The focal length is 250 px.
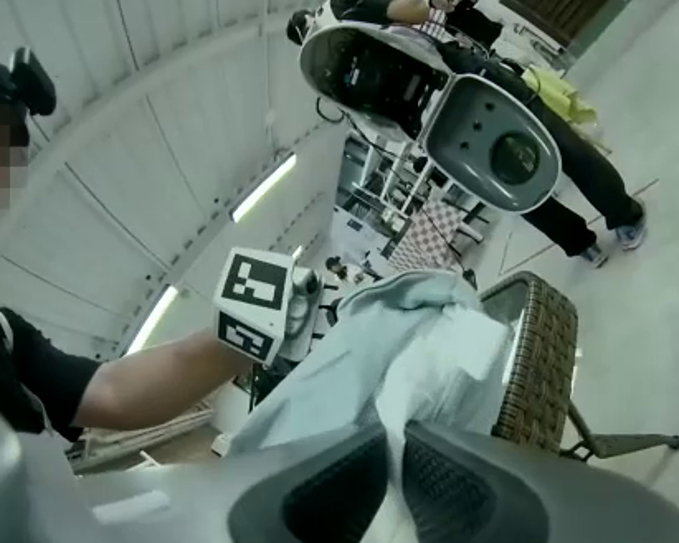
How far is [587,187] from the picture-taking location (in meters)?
0.606

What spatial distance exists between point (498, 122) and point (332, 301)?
76.2 cm

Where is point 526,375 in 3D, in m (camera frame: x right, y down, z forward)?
(0.137, 0.077, 0.142)

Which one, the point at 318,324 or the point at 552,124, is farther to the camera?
the point at 552,124

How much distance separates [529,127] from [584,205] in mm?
993

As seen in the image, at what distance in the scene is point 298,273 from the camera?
252mm

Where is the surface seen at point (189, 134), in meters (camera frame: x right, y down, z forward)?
(-1.426, -1.273, 2.128)

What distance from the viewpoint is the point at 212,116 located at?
87.41 inches

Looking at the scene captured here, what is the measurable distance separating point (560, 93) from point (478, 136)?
3.242 ft

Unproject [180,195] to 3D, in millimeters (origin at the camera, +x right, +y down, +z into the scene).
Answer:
(-1659, -802, 2473)

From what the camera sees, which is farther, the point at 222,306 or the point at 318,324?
the point at 318,324

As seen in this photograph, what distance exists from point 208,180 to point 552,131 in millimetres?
3064

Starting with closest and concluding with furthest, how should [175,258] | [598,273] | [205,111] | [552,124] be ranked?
[552,124], [598,273], [205,111], [175,258]

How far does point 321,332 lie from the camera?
0.243m

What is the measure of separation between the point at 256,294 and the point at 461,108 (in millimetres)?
819

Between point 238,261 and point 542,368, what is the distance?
10.88 inches

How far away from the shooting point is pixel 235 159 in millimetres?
2896

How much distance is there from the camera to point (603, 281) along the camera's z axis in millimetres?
666

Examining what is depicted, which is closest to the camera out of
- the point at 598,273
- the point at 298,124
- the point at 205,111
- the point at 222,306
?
the point at 222,306

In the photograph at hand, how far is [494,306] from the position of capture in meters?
0.269

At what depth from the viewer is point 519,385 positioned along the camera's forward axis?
0.455ft

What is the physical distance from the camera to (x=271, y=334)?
0.663 ft

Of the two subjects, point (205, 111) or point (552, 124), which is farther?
point (205, 111)
